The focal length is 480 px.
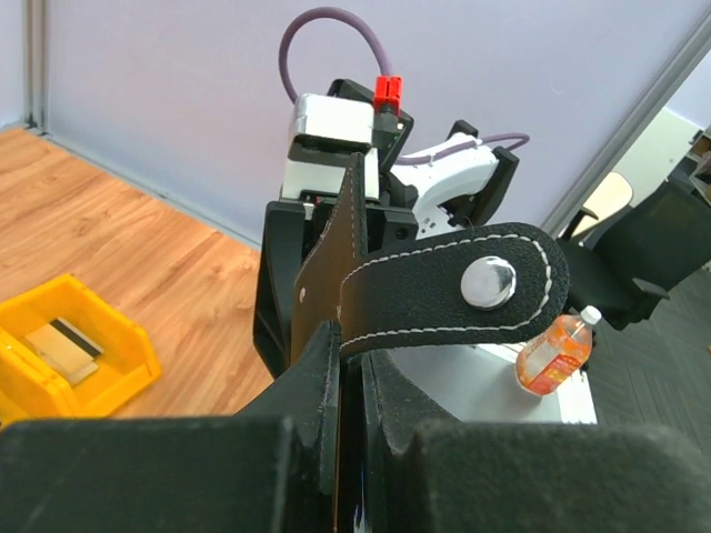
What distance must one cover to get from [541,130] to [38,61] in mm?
948

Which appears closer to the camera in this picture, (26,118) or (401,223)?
(401,223)

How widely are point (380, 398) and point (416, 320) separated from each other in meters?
0.02

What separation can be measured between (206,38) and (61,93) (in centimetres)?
35.8

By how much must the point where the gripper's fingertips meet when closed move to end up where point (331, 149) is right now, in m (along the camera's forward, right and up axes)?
(0.110, -0.012, 0.083)

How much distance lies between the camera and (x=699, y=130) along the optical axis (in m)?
3.25

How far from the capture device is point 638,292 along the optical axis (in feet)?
7.39

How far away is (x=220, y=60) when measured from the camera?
0.86 meters

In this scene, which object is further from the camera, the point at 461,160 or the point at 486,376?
the point at 486,376

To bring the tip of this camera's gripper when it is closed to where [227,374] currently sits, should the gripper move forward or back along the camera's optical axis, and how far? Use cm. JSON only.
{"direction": "forward", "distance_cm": 56.1}

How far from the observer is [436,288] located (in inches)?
3.48

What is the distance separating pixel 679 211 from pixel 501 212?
199.5 centimetres

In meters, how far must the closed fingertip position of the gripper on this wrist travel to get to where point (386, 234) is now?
0.14

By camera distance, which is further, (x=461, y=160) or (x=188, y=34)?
(x=188, y=34)

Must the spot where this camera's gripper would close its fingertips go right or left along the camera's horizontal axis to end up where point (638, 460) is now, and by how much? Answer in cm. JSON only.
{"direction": "right", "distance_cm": 2.0}

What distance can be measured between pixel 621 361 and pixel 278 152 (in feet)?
8.97

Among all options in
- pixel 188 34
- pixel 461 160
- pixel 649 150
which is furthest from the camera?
pixel 649 150

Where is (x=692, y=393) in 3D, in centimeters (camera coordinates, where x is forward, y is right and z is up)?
(291.0, 207.7, -78.4)

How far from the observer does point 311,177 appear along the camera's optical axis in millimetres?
280

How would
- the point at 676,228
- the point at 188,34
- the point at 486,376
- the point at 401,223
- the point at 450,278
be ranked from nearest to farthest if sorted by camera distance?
1. the point at 450,278
2. the point at 401,223
3. the point at 188,34
4. the point at 486,376
5. the point at 676,228

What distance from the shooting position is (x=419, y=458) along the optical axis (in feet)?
0.12

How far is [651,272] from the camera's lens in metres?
2.31

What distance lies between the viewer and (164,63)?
88.5 centimetres

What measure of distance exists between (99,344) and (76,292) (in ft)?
0.26

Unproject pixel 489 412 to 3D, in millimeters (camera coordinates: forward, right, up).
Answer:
(870, 244, -267)

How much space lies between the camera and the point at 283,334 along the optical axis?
274 millimetres

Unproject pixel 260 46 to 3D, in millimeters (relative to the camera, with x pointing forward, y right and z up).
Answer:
(829, -164, 381)
